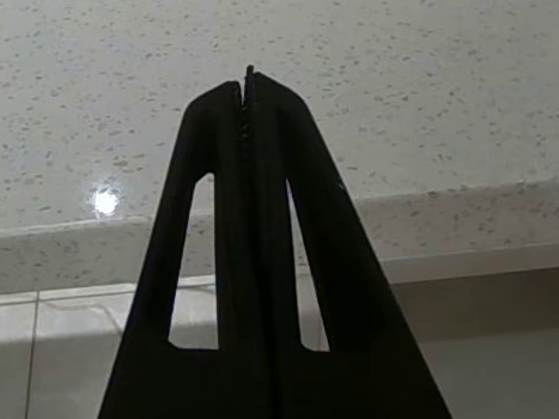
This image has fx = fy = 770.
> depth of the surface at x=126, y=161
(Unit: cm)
31.0 cm
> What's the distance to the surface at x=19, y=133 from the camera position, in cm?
32.3 cm
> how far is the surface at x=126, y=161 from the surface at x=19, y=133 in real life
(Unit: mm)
53 mm
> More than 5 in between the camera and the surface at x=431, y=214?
Yes
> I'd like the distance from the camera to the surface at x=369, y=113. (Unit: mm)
331 mm
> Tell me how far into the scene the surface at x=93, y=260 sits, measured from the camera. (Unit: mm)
291 mm
